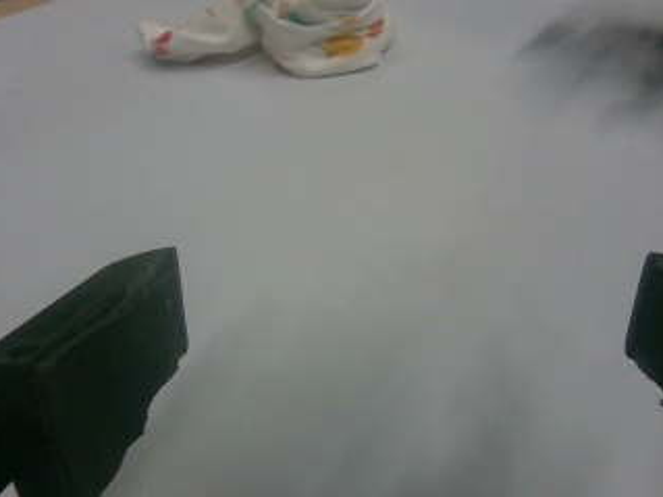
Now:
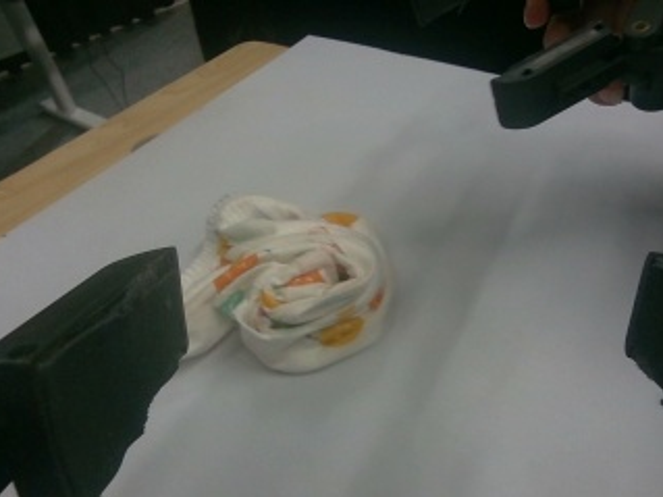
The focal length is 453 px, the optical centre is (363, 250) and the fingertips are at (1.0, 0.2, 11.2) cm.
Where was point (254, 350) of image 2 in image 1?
[271, 46]
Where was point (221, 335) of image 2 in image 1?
[246, 44]
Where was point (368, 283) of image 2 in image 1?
[370, 4]
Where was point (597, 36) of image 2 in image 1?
out of view
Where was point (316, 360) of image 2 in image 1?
[320, 68]
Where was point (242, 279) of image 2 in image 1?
out of view
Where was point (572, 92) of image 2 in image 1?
out of view
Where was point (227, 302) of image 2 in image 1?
[255, 4]
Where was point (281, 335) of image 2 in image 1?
[295, 27]
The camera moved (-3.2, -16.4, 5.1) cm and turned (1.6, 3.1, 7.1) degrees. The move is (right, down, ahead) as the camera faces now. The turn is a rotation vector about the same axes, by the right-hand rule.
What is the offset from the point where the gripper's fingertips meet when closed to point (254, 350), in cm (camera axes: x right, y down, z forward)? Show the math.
In image 1: (271, 46)
Lens distortion: small
Corrected for the turn = (271, 46) rotated by (-1.6, -3.1, -7.1) degrees = (223, 73)
Parallax in y = 73 - 350 = -277 px
Pixels from centre = 73 - 250 = -177 px
Depth = (focal length * move down - pixels from centre * move ahead) / parallax = (453 * (-16.4) - (-177) * 5.1) / (-277) = (-7429.2 - (-902.7)) / (-277) = -6526.5 / (-277) = 23.6 cm
Right of the camera = (x - centre x) * depth / focal length = (254 - 363) * 23.6 / 453 = -5.7 cm
Down from the camera = (y - centre y) * depth / focal length = (350 - 250) * 23.6 / 453 = 5.2 cm
From the fingertips = (right, down, depth) - fingertips = (-5.7, 5.2, 23.6) - (1.0, 0.2, 11.2) = (-6.7, 5.0, 12.4) cm
Between the fingers? no
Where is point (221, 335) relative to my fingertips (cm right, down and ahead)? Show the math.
In image 1: (246, 44)
Lens distortion: small
Corrected for the turn = (246, 44) rotated by (-1.6, -3.1, -7.1) degrees = (197, 73)
Parallax in y = 73 - 335 = -262 px
Pixels from centre = 73 - 250 = -177 px
Depth = (focal length * move down - pixels from centre * move ahead) / parallax = (453 * (-16.4) - (-177) * 5.1) / (-262) = (-7429.2 - (-902.7)) / (-262) = -6526.5 / (-262) = 24.9 cm
Right of the camera = (x - centre x) * depth / focal length = (221 - 363) * 24.9 / 453 = -7.8 cm
Down from the camera = (y - centre y) * depth / focal length = (335 - 250) * 24.9 / 453 = 4.7 cm
From the fingertips = (right, down, depth) - fingertips = (-7.8, 4.7, 24.9) - (1.0, 0.2, 11.2) = (-8.8, 4.5, 13.7) cm
Between the fingers? no
